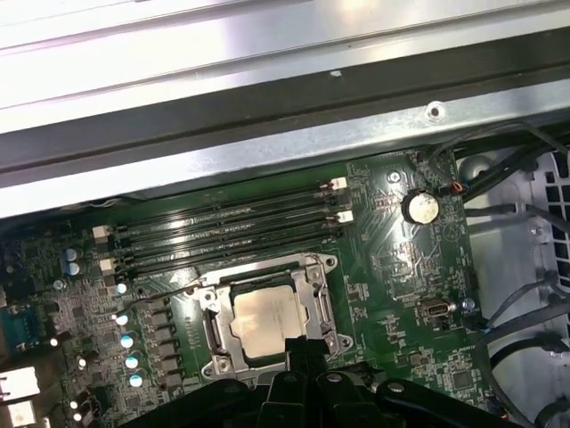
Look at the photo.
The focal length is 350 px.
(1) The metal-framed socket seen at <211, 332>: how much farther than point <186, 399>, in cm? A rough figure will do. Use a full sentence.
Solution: Compared with point <186, 399>, the metal-framed socket seen at <211, 332> is farther from the lens by 13 cm.
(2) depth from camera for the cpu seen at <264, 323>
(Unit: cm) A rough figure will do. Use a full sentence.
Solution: The camera sees the cpu seen at <264, 323> at a depth of 23 cm.
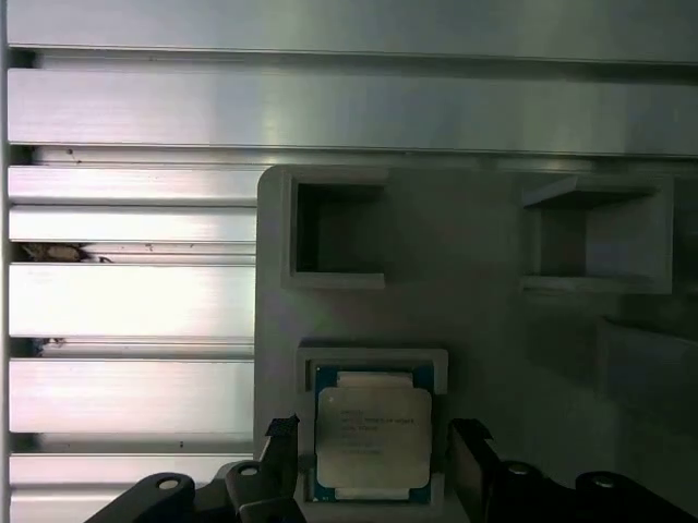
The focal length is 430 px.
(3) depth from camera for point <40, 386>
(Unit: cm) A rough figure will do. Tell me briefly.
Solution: The camera sees point <40, 386> at a depth of 18 cm.
